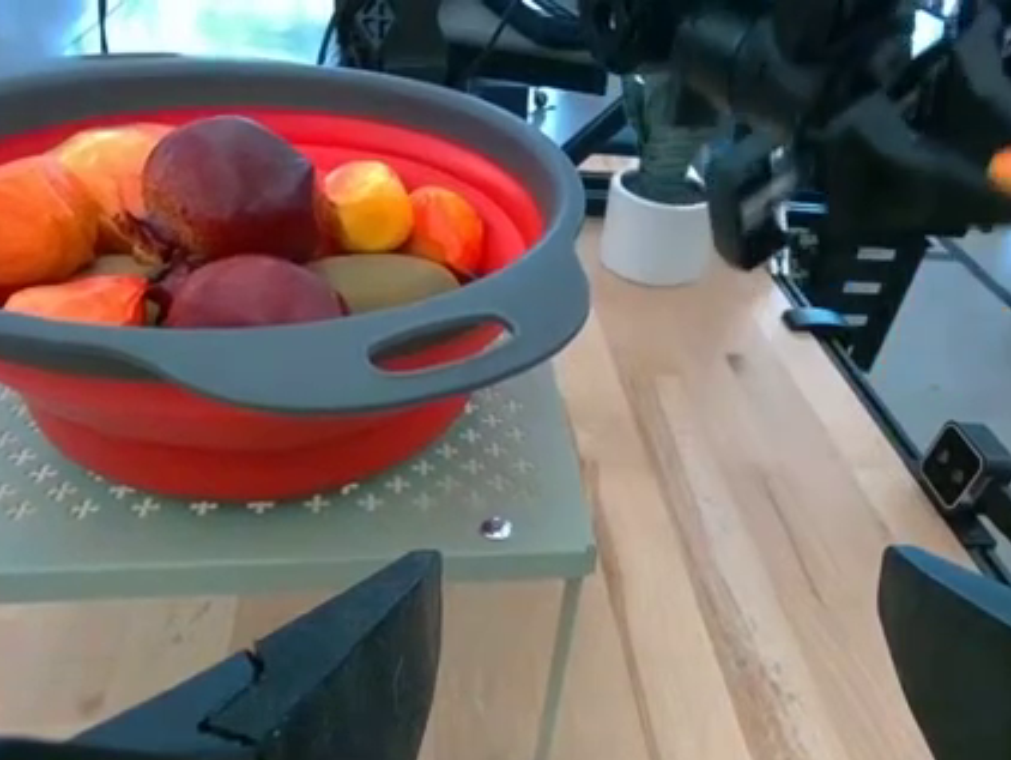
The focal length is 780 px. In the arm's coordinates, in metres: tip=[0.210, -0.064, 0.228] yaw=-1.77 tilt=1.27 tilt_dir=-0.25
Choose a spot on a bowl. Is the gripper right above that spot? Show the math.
Bowl: at (269, 411)
Where the gripper would land: below the picture
Offset right in the picture ≈ -0.069 m
Offset up in the picture ≈ 0.041 m
Picture right, in the arm's axes = (cos(yaw), sin(yaw)) = (cos(-1.77), sin(-1.77)) = (-0.198, -0.980)
Picture up, in the arm's axes = (-sin(yaw), cos(yaw)) = (0.980, -0.198)
Move = offset right × picture right + offset up × picture up = -0.069 × (-0.198, -0.980) + 0.041 × (0.980, -0.198) = (0.054, 0.060) m
New position = tip + move = (0.210, -0.064) + (0.054, 0.060) = (0.264, -0.004) m
Distance to move = √(0.054² + 0.060²) = 0.081 m
Lined up (within 0.02 m)? 0.081 ≥ 0.02, so no
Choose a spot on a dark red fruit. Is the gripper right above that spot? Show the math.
Dark red fruit: at (252, 288)
Where the gripper would land: below the picture
Offset right in the picture ≈ -0.090 m
Offset up in the picture ≈ 0.097 m
Picture right, in the arm's axes = (cos(yaw), sin(yaw)) = (cos(-1.77), sin(-1.77)) = (-0.198, -0.980)
Picture up, in the arm's axes = (-sin(yaw), cos(yaw)) = (0.980, -0.198)
Move = offset right × picture right + offset up × picture up = -0.090 × (-0.198, -0.980) + 0.097 × (0.980, -0.198) = (0.113, 0.069) m
New position = tip + move = (0.210, -0.064) + (0.113, 0.069) = (0.323, 0.005) m
Distance to move = √(0.113² + 0.069²) = 0.132 m
Lined up (within 0.02 m)? 0.132 ≥ 0.02, so no
